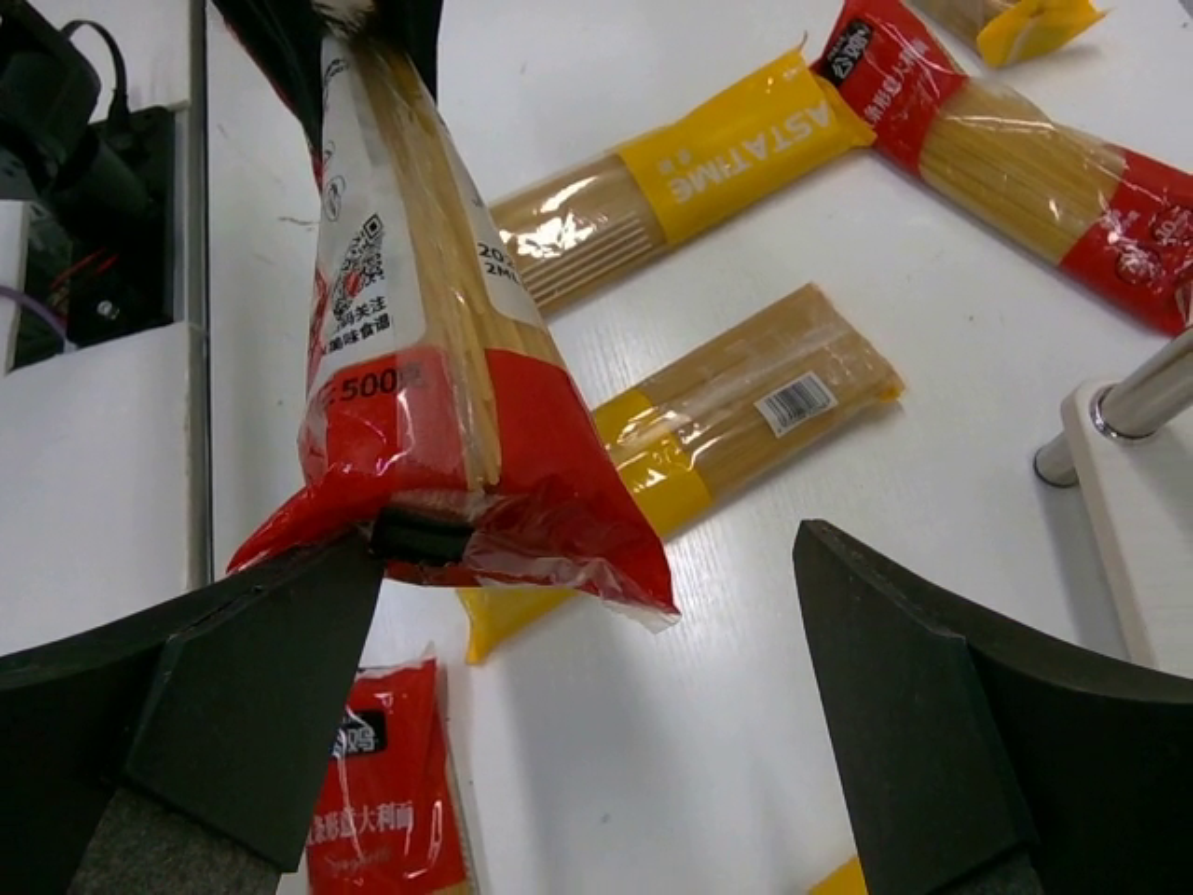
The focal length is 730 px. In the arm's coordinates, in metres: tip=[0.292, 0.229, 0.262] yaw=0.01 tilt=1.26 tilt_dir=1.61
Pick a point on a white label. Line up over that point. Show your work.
White label: at (802, 399)
Going straight down, the gripper lands at: (584, 536)
Offset right in the image ~ 0.086 m
Offset up in the image ~ 0.132 m
Image right, in the arm's axes = (cos(yaw), sin(yaw)) = (cos(0.01), sin(0.01)) = (1.000, 0.010)
Image up, in the arm's axes = (-sin(yaw), cos(yaw)) = (-0.010, 1.000)
Move = offset right * image right + offset up * image up = 0.086 * (1.000, 0.010) + 0.132 * (-0.010, 1.000) = (0.085, 0.133) m
Target = tip + move = (0.292, 0.229) + (0.085, 0.133) = (0.377, 0.362) m
Distance to move = sqrt(0.085**2 + 0.133**2) = 0.158 m
Lined up before moving (within 0.02 m)? 0.158 >= 0.02, so no
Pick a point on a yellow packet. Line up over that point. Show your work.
Yellow packet: at (606, 215)
Going straight down, the gripper lands at: (584, 536)
Offset right in the image ~ -0.020 m (measured parallel to the ground, though from here the point appears right of the landing spot)
Offset up in the image ~ 0.262 m
Image right, in the arm's axes = (cos(yaw), sin(yaw)) = (cos(0.01), sin(0.01)) = (1.000, 0.010)
Image up, in the arm's axes = (-sin(yaw), cos(yaw)) = (-0.010, 1.000)
Move = offset right * image right + offset up * image up = -0.020 * (1.000, 0.010) + 0.262 * (-0.010, 1.000) = (-0.023, 0.262) m
Target = tip + move = (0.292, 0.229) + (-0.023, 0.262) = (0.269, 0.491) m
Distance to move = sqrt((-0.023)**2 + 0.262**2) = 0.263 m
Lined up before moving (within 0.02 m)? 0.263 >= 0.02, so no
